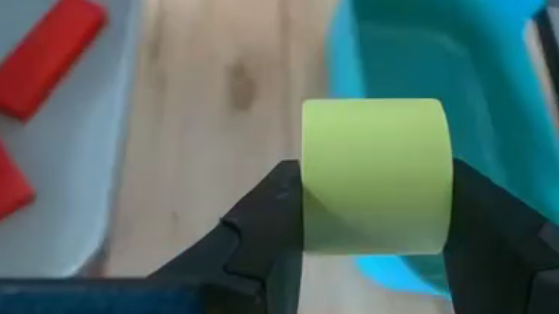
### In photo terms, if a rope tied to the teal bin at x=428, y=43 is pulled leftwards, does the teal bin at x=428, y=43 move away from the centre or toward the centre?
toward the centre

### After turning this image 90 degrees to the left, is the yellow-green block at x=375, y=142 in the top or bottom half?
top

